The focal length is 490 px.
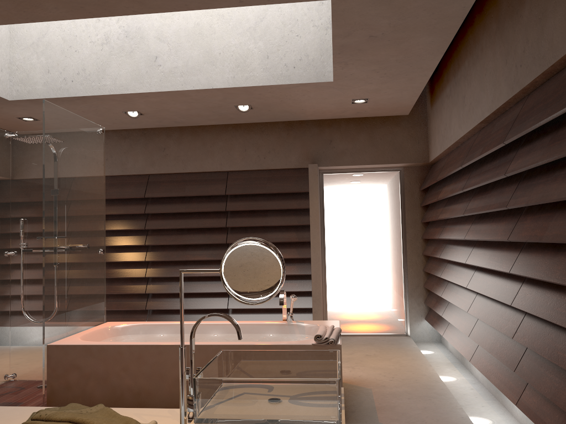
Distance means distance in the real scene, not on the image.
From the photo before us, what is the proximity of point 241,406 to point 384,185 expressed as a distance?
15.8ft

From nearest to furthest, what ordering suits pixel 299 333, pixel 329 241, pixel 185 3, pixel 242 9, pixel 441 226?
pixel 185 3 → pixel 299 333 → pixel 242 9 → pixel 441 226 → pixel 329 241

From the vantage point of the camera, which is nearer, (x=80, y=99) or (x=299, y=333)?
(x=299, y=333)

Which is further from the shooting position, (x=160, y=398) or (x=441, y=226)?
(x=441, y=226)

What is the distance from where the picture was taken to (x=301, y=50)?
419 cm

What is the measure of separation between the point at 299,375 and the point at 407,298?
437cm

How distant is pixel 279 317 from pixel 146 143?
8.61ft

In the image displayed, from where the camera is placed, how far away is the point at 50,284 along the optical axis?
3439mm

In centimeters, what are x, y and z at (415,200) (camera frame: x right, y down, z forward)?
(157, -13, 581)

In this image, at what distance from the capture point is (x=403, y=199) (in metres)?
5.82

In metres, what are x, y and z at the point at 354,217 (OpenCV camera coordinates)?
(0.86, 0.07, 5.91)

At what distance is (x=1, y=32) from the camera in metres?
4.38

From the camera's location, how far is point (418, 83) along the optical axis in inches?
168

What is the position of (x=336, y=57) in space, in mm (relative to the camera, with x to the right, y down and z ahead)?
(395, -1132, 3590)

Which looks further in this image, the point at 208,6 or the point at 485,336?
the point at 485,336

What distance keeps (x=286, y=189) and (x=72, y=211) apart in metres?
2.54

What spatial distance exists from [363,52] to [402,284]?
124 inches

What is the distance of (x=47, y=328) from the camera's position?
3.39 metres

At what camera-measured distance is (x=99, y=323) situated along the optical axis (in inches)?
162

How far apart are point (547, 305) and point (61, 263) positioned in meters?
3.15

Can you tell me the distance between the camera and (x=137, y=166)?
5938 millimetres

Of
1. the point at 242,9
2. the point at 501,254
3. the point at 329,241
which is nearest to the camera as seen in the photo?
the point at 501,254

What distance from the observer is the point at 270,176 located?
5784mm
